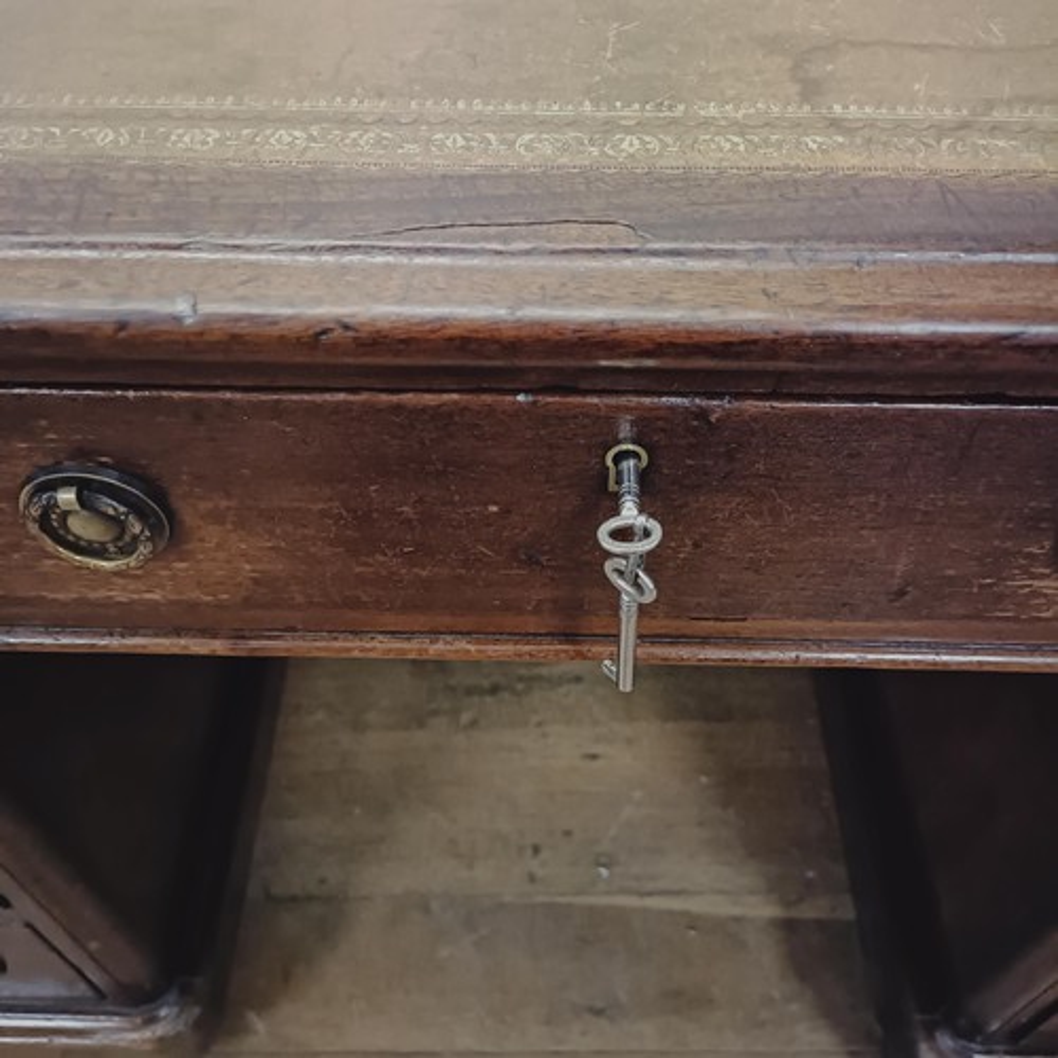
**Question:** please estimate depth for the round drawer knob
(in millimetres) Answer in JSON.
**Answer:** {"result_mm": 656}

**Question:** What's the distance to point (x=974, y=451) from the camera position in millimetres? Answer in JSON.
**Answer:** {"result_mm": 639}

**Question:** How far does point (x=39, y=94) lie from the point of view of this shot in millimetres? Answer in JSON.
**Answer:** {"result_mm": 689}

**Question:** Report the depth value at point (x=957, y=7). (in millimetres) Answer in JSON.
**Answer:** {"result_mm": 726}

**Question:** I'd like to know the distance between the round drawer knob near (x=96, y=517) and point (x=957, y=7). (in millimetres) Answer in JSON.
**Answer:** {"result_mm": 373}

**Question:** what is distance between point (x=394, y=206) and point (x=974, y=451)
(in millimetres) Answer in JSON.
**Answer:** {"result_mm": 210}

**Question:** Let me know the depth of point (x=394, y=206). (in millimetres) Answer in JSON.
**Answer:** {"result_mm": 640}

